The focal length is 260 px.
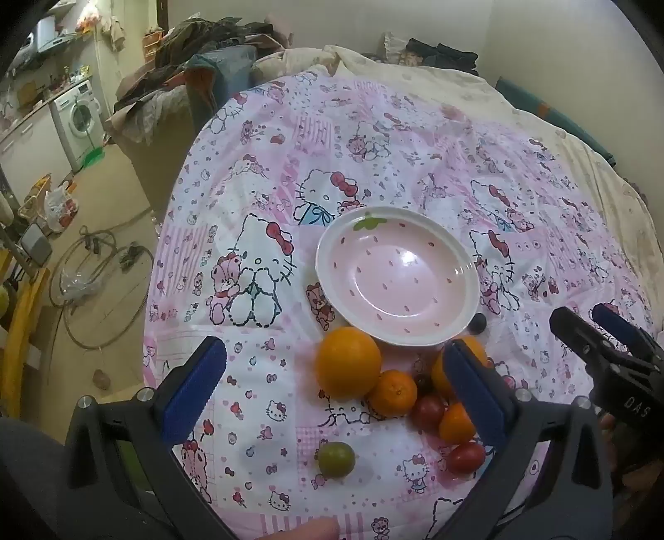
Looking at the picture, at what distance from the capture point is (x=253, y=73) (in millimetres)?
605

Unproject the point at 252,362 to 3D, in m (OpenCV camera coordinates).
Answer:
(-0.071, 0.083, 0.203)

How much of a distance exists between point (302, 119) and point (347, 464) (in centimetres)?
57.0

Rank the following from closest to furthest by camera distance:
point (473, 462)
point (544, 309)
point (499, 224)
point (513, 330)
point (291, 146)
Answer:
point (473, 462), point (513, 330), point (544, 309), point (499, 224), point (291, 146)

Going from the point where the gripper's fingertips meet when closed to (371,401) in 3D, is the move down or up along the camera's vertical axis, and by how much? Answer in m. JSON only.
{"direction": "down", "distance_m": 0.082}

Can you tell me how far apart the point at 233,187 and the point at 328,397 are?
29.9 cm

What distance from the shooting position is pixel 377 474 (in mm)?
160

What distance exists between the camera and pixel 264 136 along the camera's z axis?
1.372 ft

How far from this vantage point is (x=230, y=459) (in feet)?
0.49

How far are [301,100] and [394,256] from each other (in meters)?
0.46

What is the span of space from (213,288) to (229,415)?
0.13 m

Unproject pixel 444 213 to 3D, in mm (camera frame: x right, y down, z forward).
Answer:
(179, -85, 380)

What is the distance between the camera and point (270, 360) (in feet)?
0.69

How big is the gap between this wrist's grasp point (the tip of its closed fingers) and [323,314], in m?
0.13

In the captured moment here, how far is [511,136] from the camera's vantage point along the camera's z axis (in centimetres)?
66.6

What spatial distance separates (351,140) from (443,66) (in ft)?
3.97

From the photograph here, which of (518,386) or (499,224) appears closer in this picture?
(518,386)

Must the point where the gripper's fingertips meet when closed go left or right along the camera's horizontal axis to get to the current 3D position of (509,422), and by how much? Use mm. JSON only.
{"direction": "right", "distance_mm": 51}

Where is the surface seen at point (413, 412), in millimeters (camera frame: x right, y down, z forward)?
(73, 132, 196)

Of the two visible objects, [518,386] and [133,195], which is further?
[133,195]

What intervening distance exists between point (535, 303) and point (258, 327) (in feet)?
1.22

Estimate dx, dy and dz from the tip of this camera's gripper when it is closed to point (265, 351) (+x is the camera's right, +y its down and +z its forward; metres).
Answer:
(-0.060, 0.040, 0.082)

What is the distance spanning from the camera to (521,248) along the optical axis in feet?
1.13

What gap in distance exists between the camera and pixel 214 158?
1.196 feet

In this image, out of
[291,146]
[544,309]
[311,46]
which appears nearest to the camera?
[544,309]

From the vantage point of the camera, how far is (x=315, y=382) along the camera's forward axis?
0.21 meters

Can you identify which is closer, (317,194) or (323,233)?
(323,233)
